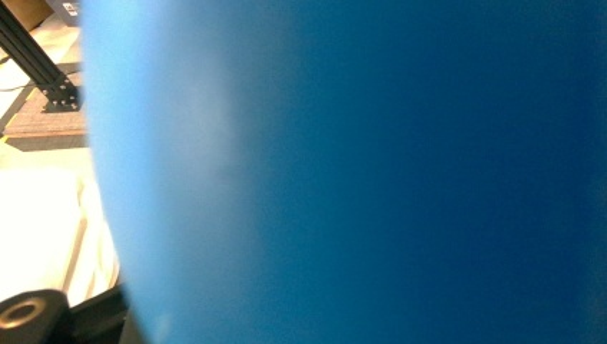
Let me know the depth of point (56, 46). [m] No need to be exact.
2.4 m.
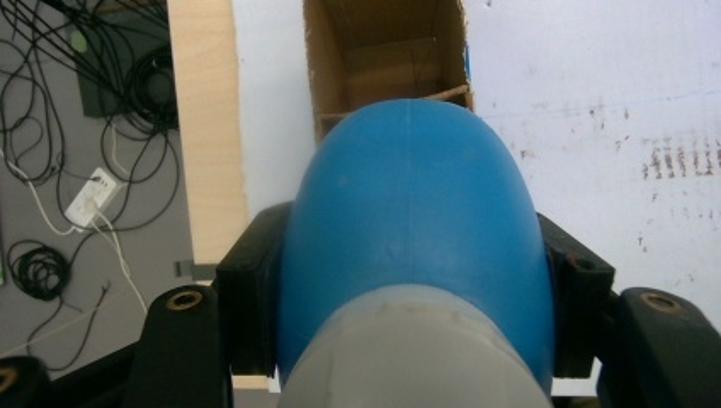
Let me know the depth of point (22, 305). [m] No need to be exact.
1.3 m.
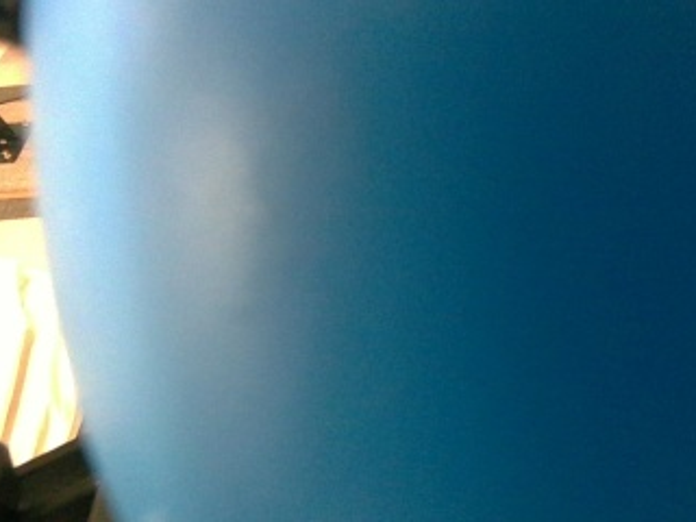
Let me know the depth of point (42, 318). [m] No need to be exact.
0.4 m.
